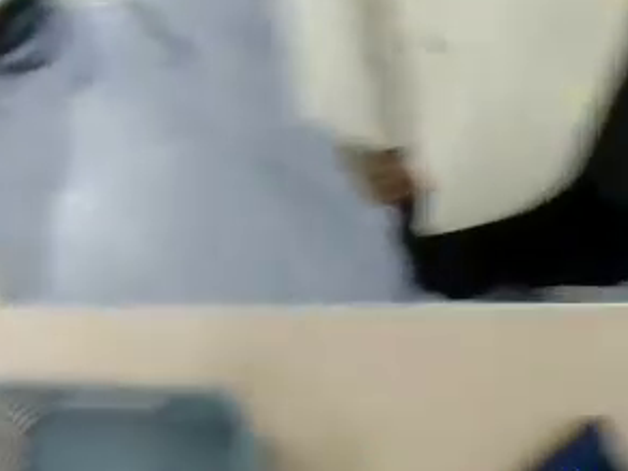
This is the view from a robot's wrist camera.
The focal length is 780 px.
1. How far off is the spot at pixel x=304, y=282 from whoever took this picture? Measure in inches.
61.8 inches.
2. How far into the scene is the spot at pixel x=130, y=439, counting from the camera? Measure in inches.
23.8 inches.
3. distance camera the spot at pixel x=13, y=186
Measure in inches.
68.0 inches.
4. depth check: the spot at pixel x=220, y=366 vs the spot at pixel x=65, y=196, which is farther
The spot at pixel x=65, y=196.
